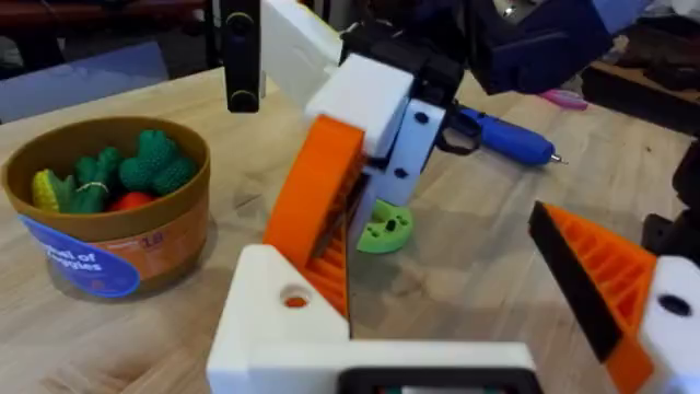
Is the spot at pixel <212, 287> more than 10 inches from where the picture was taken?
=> yes
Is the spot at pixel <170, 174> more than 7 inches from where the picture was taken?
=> yes
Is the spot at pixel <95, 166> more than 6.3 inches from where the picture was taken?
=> yes
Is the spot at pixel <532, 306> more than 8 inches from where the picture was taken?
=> yes
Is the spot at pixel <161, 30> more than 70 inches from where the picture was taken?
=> yes
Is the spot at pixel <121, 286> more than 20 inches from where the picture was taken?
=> no
